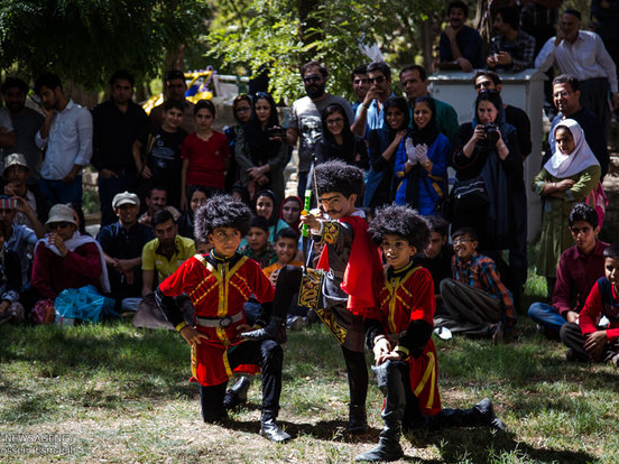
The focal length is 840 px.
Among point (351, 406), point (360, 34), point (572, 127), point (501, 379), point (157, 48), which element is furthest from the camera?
point (360, 34)

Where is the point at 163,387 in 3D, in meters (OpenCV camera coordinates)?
(-1.00, 1.06, 5.73)

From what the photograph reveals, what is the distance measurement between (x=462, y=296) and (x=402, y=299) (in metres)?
2.40

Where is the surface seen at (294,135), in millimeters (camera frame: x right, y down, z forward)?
(-150, -960, 8342)

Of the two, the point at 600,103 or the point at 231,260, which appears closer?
the point at 231,260

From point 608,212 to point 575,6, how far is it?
921 cm

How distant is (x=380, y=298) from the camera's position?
466 centimetres

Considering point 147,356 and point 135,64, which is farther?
point 135,64

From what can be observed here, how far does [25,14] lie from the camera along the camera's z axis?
7725 mm

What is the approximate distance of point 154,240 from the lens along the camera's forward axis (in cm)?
770

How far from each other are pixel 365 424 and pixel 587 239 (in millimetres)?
2796

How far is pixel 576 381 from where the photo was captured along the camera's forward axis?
5.82m

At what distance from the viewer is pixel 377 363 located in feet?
14.5

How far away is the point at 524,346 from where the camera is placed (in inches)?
259

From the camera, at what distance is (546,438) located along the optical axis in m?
4.70

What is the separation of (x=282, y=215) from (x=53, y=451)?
13.3ft

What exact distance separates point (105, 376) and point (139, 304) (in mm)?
1629

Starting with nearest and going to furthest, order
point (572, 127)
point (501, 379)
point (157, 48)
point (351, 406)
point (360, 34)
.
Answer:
point (351, 406) < point (501, 379) < point (572, 127) < point (157, 48) < point (360, 34)

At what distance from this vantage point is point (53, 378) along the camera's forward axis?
5917 millimetres

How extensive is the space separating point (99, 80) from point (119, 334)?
135 inches

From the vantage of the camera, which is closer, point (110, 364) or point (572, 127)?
point (110, 364)

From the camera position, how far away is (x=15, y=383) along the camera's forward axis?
5.77 m

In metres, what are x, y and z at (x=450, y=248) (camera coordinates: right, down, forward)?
(1.22, 0.14, 7.36)
